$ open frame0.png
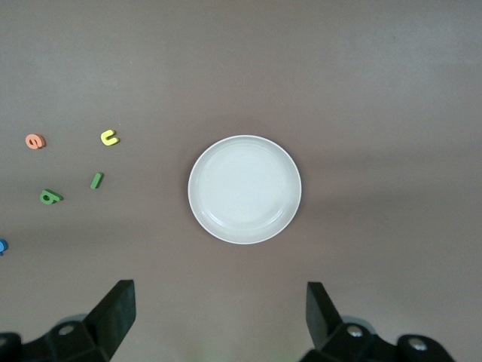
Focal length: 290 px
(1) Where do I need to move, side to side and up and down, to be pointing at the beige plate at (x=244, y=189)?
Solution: right: 0.7 inches; up: 0.1 inches
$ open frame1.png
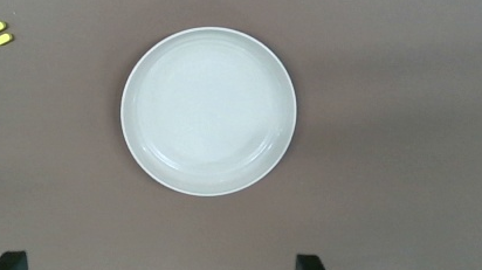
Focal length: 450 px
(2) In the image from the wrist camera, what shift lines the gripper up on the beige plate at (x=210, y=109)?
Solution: right: 1.2 inches; up: 0.3 inches
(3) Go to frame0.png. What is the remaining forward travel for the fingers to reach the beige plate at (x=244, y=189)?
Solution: 14.5 inches
